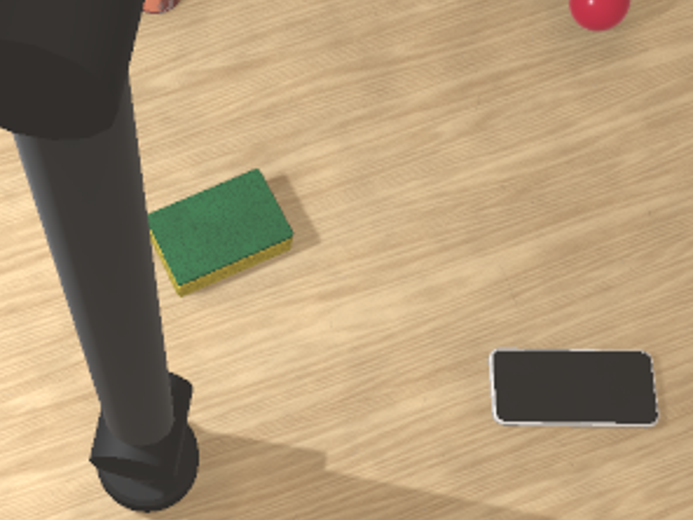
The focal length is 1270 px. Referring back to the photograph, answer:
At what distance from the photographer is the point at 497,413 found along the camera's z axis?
111.8cm

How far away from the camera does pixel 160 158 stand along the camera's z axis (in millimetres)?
1185

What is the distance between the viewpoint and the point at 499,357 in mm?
1138

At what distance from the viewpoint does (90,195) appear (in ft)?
1.727

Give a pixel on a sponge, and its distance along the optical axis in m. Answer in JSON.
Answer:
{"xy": [218, 233], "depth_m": 1.124}
